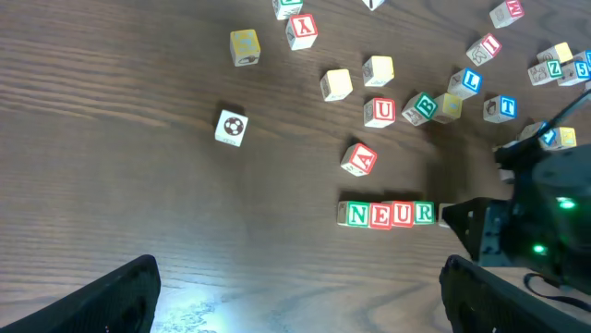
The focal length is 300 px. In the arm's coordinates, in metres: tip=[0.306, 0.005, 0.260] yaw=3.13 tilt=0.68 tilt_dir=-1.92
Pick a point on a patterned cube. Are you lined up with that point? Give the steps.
Patterned cube: at (380, 106)
Going straight down, the gripper lands at: (237, 235)
Error right in the image ≈ 0.173 m
Error up in the image ≈ 0.163 m
Image right, in the arm's axes = (cos(yaw), sin(yaw)) = (cos(3.13), sin(3.13)) = (-1.000, 0.012)
Image up, in the arm's axes = (-sin(yaw), cos(yaw)) = (-0.012, -1.000)
Move = error right · image right + error up · image up = 0.173 · (-1.000, 0.012) + 0.163 · (-0.012, -1.000) = (-0.175, -0.161) m
Goal = tip + move = (0.306, 0.005) + (-0.175, -0.161) = (0.131, -0.156) m
Length of the move = √((-0.175)² + (-0.161)²) = 0.238 m
Lined up (within 0.02 m)? 0.238 ≥ 0.02, so no
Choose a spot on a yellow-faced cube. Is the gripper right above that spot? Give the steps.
Yellow-faced cube: at (335, 82)
Going straight down, the gripper lands at: (237, 235)
Error right in the image ≈ 0.111 m
Error up in the image ≈ 0.187 m
Image right, in the arm's axes = (cos(yaw), sin(yaw)) = (cos(3.13), sin(3.13)) = (-1.000, 0.012)
Image up, in the arm's axes = (-sin(yaw), cos(yaw)) = (-0.012, -1.000)
Move = error right · image right + error up · image up = 0.111 · (-1.000, 0.012) + 0.187 · (-0.012, -1.000) = (-0.113, -0.186) m
Goal = tip + move = (0.306, 0.005) + (-0.113, -0.186) = (0.193, -0.181) m
Length of the move = √((-0.113)² + (-0.186)²) = 0.218 m
Lined up (within 0.02 m)? 0.218 ≥ 0.02, so no
